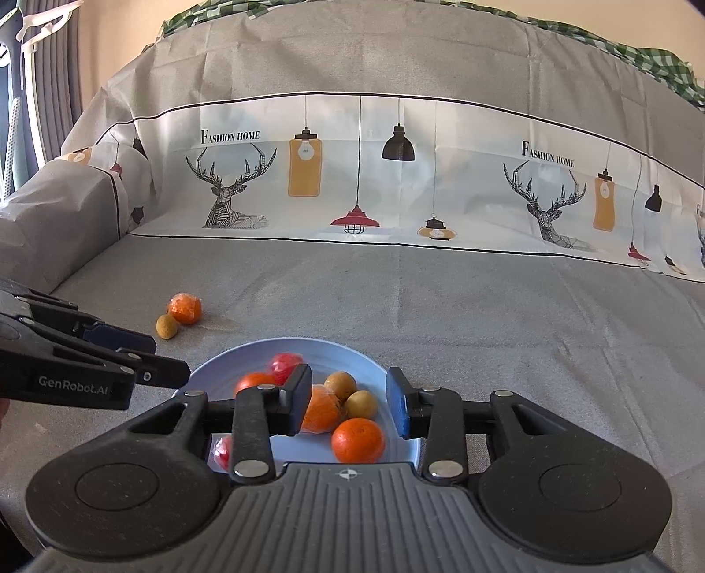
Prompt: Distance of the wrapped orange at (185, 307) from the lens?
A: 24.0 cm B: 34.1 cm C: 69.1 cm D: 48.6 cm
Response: B

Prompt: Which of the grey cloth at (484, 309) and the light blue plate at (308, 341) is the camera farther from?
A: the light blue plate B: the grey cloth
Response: B

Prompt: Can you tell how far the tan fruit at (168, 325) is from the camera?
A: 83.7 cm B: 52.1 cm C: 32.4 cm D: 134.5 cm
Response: C

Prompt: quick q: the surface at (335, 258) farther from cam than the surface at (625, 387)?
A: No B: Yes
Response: B

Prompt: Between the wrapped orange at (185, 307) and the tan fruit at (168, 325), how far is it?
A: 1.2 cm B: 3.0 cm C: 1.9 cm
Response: B

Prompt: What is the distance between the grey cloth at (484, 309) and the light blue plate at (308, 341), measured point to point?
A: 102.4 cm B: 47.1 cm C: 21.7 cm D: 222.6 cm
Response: C

